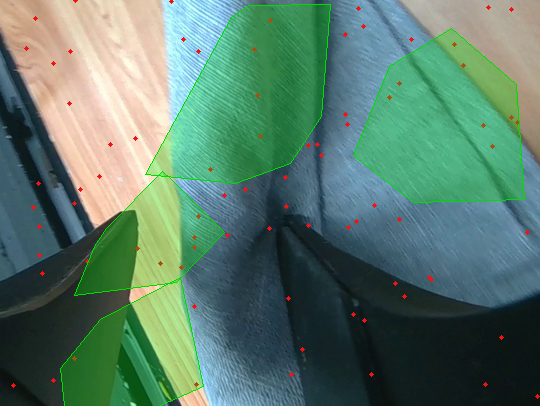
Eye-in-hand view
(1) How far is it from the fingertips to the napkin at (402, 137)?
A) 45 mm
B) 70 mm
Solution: B) 70 mm
